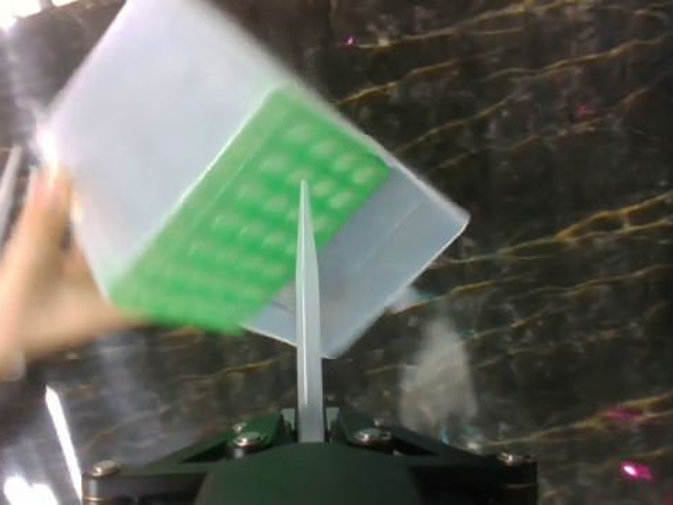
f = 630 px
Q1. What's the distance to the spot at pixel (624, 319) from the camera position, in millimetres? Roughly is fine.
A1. Roughly 443mm.

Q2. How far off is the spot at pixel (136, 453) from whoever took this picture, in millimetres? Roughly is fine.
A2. Estimated at 449mm.

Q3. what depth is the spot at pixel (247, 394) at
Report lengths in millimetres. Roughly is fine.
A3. Approximately 441mm.

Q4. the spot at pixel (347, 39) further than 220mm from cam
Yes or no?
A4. Yes

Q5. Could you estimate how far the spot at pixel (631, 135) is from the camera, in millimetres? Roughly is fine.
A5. Close to 399mm.

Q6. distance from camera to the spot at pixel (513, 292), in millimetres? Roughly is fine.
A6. Maybe 430mm.

